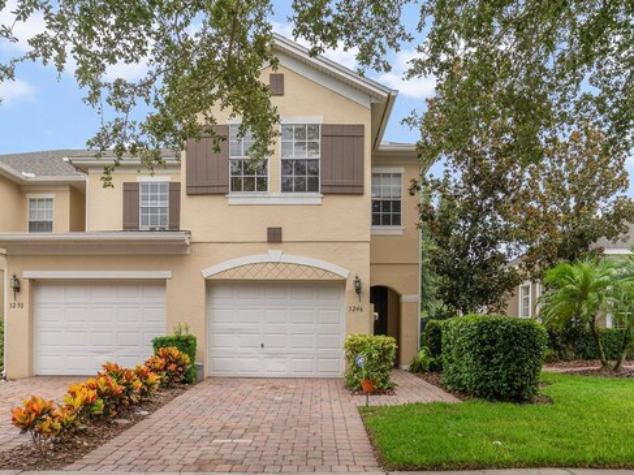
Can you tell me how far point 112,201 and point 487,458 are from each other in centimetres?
1437

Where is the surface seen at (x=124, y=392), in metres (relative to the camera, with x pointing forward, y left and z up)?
(8.66, 2.95, -2.37)

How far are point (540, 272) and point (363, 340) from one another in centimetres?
771

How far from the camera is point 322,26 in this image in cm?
672

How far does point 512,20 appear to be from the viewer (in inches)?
258

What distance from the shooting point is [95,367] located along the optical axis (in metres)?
13.2

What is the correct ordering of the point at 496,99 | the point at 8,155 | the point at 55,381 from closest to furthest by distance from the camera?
the point at 496,99 < the point at 55,381 < the point at 8,155

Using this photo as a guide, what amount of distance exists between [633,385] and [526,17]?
8.81 metres

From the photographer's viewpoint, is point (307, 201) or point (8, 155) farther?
point (8, 155)

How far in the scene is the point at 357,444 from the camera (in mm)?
7059

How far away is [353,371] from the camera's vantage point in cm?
1140

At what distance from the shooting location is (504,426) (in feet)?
24.8

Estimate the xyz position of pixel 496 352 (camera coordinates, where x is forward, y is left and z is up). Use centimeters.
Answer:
(972, -299, -191)

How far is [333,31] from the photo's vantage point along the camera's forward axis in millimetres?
6823

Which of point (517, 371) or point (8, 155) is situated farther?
point (8, 155)

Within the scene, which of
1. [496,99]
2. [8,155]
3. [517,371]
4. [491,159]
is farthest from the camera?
[8,155]

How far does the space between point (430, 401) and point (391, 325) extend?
24.8 feet

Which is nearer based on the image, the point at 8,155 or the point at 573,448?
the point at 573,448

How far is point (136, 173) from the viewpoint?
17.3 metres

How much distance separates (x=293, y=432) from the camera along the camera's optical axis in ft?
25.2

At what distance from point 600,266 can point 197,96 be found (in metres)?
11.1

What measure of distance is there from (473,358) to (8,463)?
282 inches

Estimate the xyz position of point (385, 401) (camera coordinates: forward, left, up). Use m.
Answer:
(10.05, -1.19, -2.85)
